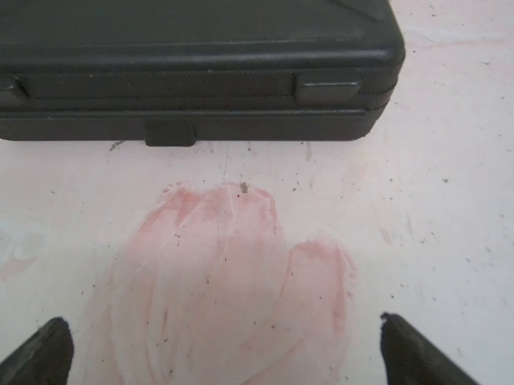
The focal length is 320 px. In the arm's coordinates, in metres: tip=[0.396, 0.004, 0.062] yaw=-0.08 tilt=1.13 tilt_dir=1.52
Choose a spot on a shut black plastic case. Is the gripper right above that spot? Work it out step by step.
Shut black plastic case: at (170, 18)
Spot straight below the gripper: (233, 358)
Offset right in the picture ≈ -0.025 m
Offset up in the picture ≈ 0.125 m
Picture right, in the arm's axes = (cos(yaw), sin(yaw)) = (cos(-0.08), sin(-0.08)) = (0.997, -0.080)
Picture up, in the arm's axes = (-sin(yaw), cos(yaw)) = (0.080, 0.997)
Move = offset right · picture right + offset up · picture up = -0.025 · (0.997, -0.080) + 0.125 · (0.080, 0.997) = (-0.015, 0.127) m
New position = tip + move = (0.396, 0.004) + (-0.015, 0.127) = (0.381, 0.131) m
Distance to move = √((-0.015)² + 0.127²) = 0.128 m
Lined up (within 0.02 m)? 0.128 ≥ 0.02, so no
